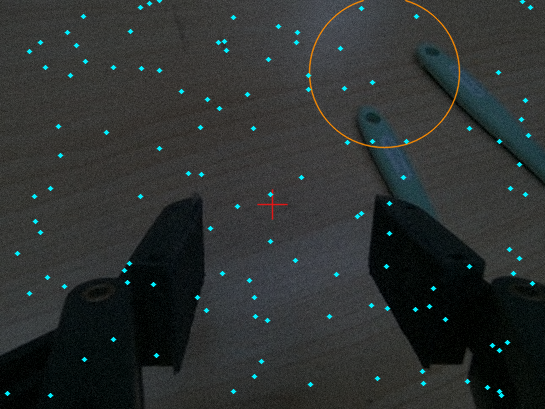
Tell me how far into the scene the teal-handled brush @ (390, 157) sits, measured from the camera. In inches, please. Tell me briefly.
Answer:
Close to 6.7 inches.
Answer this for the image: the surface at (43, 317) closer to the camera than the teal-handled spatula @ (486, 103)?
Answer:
yes
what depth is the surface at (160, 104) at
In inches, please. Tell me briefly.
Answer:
Estimated at 6.9 inches.
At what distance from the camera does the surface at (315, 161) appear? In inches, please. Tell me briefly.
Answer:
The depth is 6.8 inches.
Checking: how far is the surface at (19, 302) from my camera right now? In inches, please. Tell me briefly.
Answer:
I'd say 5.0 inches.
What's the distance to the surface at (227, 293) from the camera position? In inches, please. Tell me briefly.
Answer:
It's about 5.5 inches away.
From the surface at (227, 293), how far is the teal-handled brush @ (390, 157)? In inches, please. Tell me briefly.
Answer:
Approximately 3.7 inches.
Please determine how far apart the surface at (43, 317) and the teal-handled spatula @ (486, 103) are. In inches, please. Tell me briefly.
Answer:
Just about 8.7 inches.
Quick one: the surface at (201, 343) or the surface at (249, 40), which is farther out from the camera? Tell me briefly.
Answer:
It's the surface at (249, 40).
